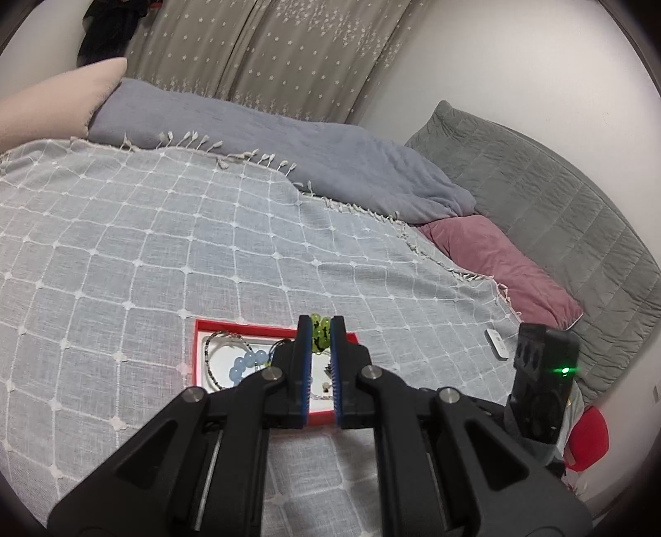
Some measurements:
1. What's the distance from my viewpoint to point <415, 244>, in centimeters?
~74.0 centimeters
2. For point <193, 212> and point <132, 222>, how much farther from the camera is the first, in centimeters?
~9.2 centimeters
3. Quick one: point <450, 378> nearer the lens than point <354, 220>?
Yep
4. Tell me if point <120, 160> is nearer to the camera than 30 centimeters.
Nope
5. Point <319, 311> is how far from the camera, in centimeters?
~36.8 centimeters
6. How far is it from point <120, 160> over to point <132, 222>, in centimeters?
~23.0 centimeters
